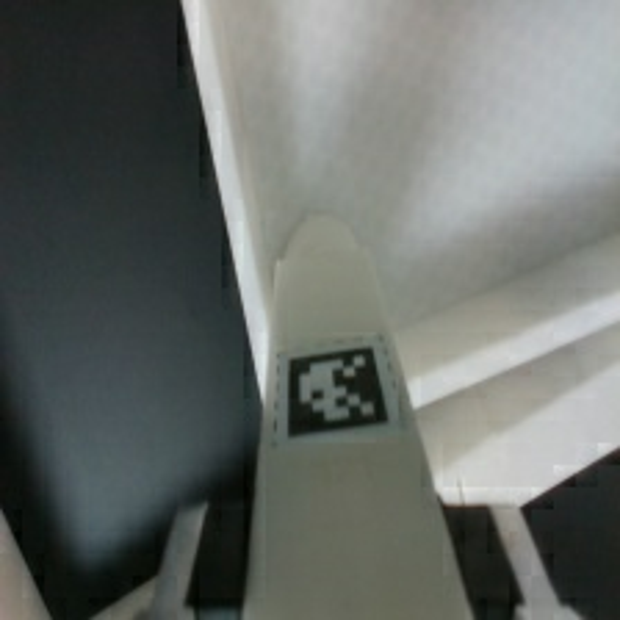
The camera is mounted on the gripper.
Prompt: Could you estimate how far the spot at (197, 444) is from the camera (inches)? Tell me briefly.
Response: The range from the camera to the spot at (197, 444) is 7.5 in.

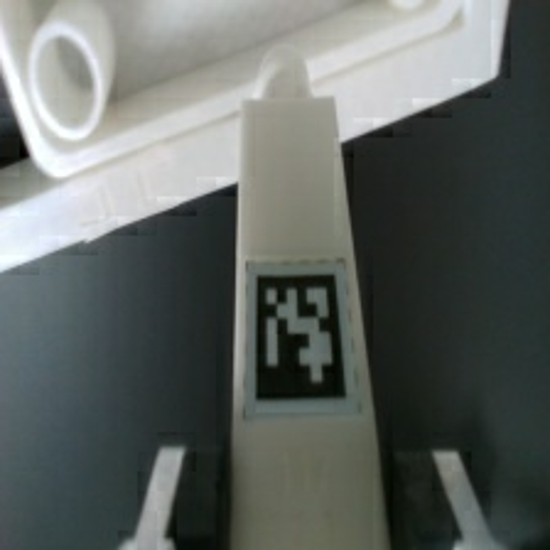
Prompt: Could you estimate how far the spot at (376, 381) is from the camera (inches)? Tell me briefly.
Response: The range from the camera to the spot at (376, 381) is 12.4 in.

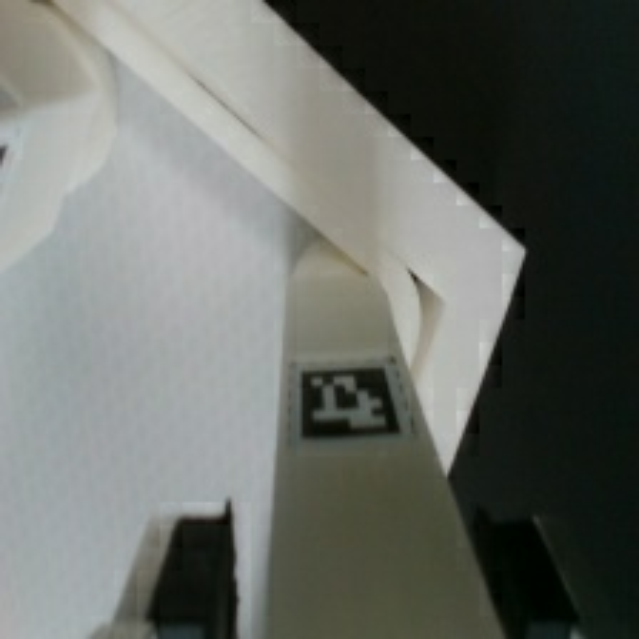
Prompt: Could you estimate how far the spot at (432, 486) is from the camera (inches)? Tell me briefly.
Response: The range from the camera to the spot at (432, 486) is 2.8 in.

